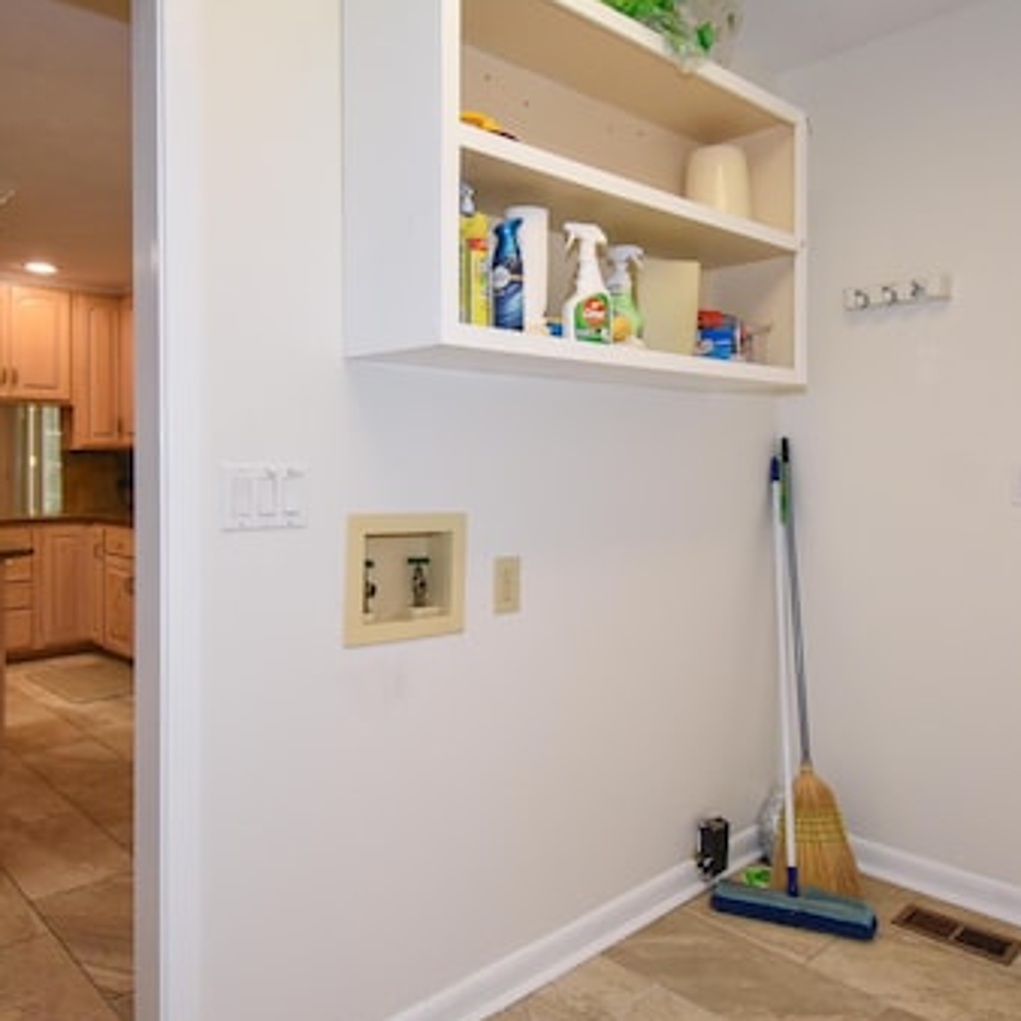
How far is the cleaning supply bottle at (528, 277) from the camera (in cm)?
172.7
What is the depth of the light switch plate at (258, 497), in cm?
160.8
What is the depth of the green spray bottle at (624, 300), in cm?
198.7
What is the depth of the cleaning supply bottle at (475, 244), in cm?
165.3
